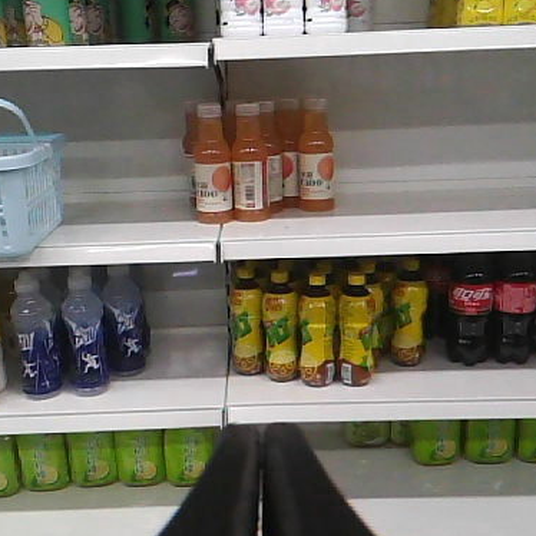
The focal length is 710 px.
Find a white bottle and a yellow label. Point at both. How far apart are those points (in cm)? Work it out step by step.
White bottle: at (283, 10), depth ≈ 107.6 cm
Yellow label: at (515, 15), depth ≈ 107.8 cm
Gap across the image ≈ 35.2 cm
Depth gap = 107.8 - 107.6 = 0.2 cm
Distance = √(gap across the image² + depth gap²) = √(35.2² + 0.2²) = 35.2 cm
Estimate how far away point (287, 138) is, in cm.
129.0
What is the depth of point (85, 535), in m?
1.308
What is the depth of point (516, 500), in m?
1.346
